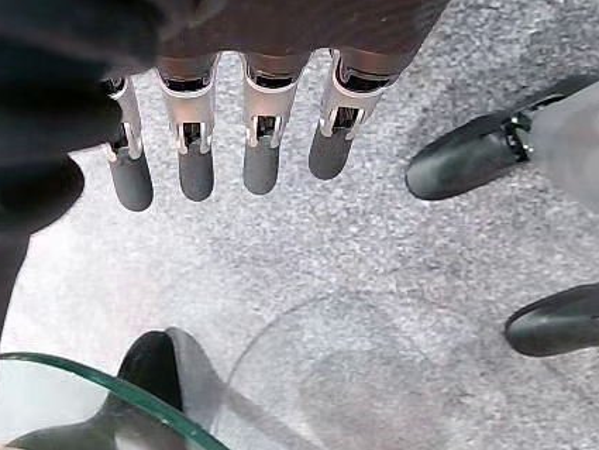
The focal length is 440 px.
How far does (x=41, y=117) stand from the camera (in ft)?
0.162

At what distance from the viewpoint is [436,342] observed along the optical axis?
2.067ft

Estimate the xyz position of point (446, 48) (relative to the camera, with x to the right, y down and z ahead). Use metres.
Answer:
(0.153, -0.187, 0.557)

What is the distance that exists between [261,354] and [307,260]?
186 millimetres

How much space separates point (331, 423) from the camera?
0.706 m

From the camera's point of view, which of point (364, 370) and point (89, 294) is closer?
point (364, 370)

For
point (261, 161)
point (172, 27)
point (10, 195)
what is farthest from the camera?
point (261, 161)

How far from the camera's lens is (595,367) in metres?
0.592

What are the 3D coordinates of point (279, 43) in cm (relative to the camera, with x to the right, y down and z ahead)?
(-0.4, -3.4, 9.2)

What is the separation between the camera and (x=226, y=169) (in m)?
0.640

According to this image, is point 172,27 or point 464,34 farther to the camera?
point 464,34

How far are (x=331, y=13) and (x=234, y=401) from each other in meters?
0.757

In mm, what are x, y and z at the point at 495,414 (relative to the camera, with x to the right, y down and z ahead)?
(263, 259, 634)

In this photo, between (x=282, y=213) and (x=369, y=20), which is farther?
(x=282, y=213)

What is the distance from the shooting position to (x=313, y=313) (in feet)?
2.183

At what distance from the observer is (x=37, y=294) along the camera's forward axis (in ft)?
2.623

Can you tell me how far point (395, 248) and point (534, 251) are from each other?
151mm

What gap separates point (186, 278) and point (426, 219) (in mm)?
364

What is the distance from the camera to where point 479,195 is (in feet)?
1.904

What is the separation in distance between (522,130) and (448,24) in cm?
14.1

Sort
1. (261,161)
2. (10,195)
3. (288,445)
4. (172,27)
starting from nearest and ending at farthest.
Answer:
(10,195)
(172,27)
(261,161)
(288,445)

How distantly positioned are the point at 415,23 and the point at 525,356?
610 mm

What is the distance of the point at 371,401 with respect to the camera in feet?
2.221
